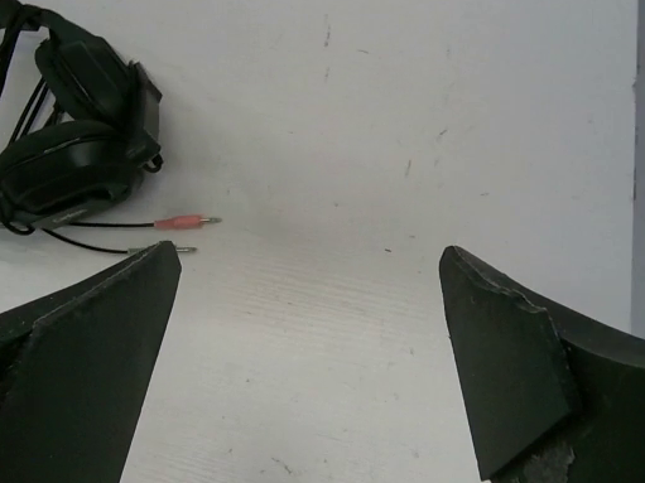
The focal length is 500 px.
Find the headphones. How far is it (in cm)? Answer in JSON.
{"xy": [59, 173], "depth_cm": 30.0}
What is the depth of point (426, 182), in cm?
38.9
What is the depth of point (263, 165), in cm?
38.1
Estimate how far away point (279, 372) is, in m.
0.335
